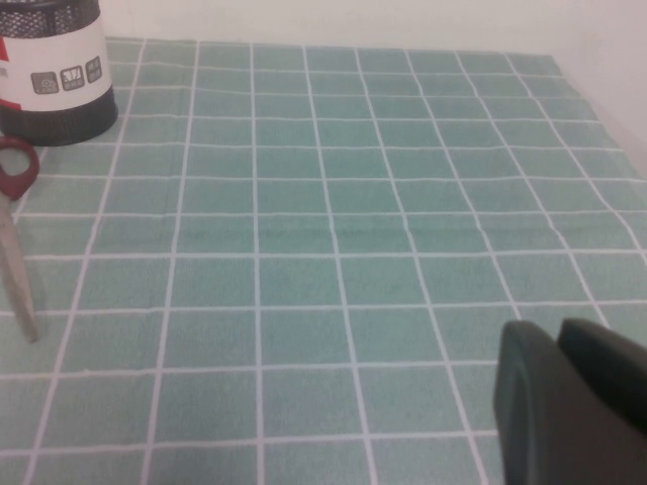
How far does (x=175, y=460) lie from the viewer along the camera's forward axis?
26.8cm

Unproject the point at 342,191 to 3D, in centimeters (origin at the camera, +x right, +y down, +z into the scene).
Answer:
(1.9, -4.0, 41.6)

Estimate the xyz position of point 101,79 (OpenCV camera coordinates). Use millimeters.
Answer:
(-145, -116, 418)

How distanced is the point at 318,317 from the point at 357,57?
315 millimetres

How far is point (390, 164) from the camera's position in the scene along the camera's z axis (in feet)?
1.46

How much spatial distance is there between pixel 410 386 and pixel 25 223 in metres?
0.24

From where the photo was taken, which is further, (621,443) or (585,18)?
(585,18)

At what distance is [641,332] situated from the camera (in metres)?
0.35

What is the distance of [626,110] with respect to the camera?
0.65 meters

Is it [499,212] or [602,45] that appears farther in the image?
[602,45]

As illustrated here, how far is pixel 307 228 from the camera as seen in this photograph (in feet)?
1.26

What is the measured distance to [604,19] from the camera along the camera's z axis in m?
0.58

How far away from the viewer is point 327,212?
398 mm

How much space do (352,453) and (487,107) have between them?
34.4cm

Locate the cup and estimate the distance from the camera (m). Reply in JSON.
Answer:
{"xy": [56, 71], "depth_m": 0.390}

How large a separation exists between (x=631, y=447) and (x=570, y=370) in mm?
22

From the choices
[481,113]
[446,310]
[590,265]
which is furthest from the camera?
[481,113]

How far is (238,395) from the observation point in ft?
0.96
